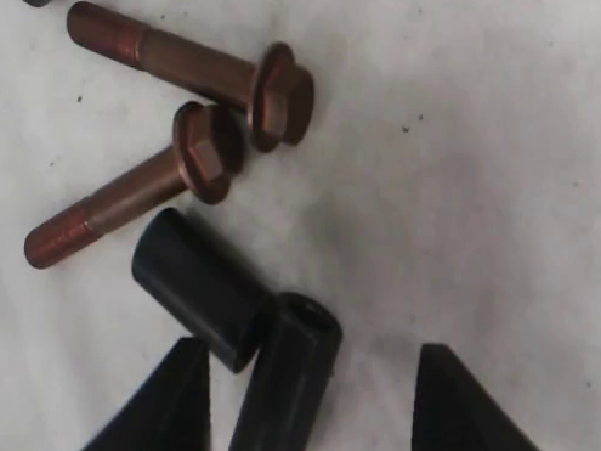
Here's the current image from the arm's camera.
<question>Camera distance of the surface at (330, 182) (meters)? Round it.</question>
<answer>0.14 m</answer>
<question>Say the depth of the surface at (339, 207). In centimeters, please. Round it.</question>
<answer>14 cm</answer>
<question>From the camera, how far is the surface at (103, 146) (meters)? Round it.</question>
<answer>0.16 m</answer>
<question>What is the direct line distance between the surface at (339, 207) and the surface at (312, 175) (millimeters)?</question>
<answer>10 mm</answer>
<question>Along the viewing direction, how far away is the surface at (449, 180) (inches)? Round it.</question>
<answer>5 in</answer>
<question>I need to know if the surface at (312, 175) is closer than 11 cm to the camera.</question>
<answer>no</answer>
